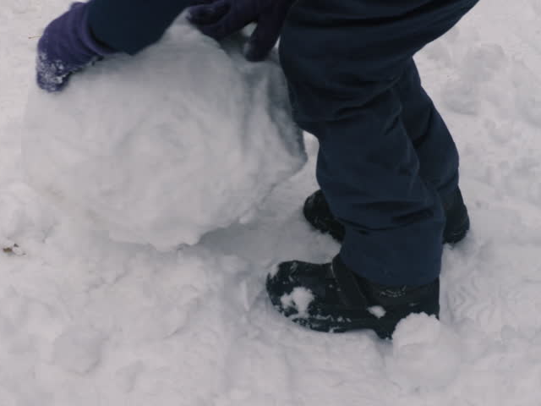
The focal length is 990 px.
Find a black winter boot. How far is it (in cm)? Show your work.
Position in the image: (344, 298)
Edge pixels: (266, 288), (437, 309)
Span in the image = √((437 - 266)² + (309 - 288)²) = 172 px
Actual span ≈ 29.2 cm
Distance = focal length × actual span / span in the image = 990 × 29.2 / 172 = 168.1 cm
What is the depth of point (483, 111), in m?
2.07
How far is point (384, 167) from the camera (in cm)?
151.4
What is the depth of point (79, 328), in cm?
163.0
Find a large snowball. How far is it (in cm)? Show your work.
Position in the image: (165, 139)
Edge pixels: (25, 160), (292, 122)
Span in the image = √((292 - 25)² + (160 - 122)²) = 270 px
Actual span ≈ 42.2 cm
Distance = focal length × actual span / span in the image = 990 × 42.2 / 270 = 154.7 cm
